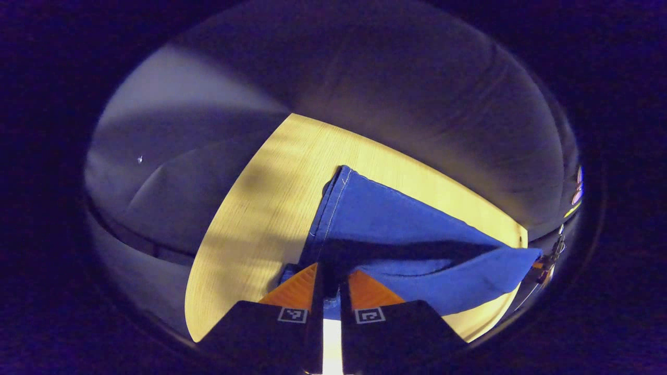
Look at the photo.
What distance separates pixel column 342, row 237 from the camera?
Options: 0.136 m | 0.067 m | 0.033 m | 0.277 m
0.136 m
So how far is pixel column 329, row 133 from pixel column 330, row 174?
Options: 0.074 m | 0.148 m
0.074 m
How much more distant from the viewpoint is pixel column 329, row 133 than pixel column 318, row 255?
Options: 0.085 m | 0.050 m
0.085 m
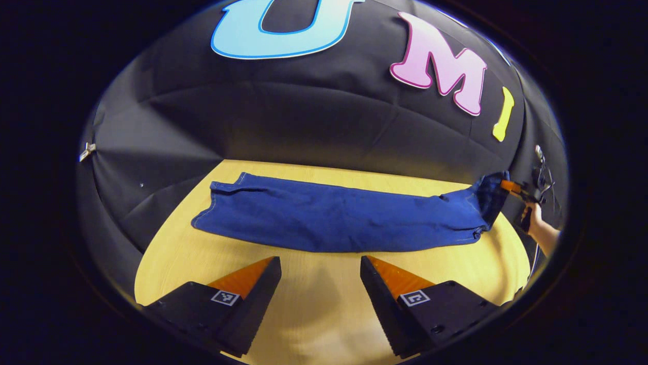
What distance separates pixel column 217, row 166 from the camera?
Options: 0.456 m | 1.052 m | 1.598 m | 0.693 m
0.456 m
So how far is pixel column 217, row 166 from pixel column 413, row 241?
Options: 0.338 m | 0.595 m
0.595 m
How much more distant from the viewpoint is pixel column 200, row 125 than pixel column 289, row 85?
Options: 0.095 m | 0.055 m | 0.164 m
0.055 m
